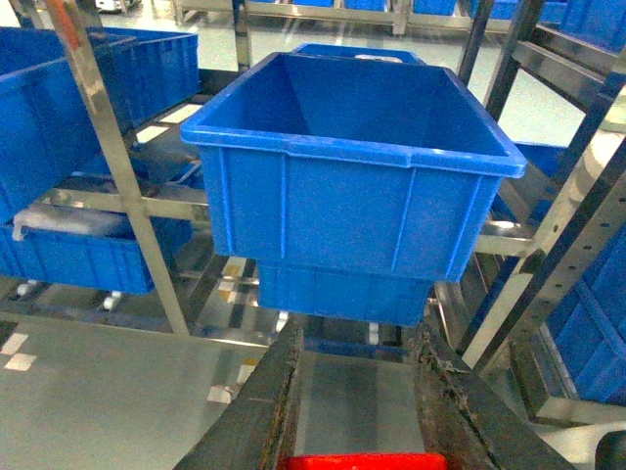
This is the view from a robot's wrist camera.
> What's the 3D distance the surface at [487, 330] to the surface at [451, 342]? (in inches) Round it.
8 inches
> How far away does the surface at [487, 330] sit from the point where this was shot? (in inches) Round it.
30 inches
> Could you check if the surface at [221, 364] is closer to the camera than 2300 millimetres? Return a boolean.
true
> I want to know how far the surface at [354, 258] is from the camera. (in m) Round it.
0.47 metres
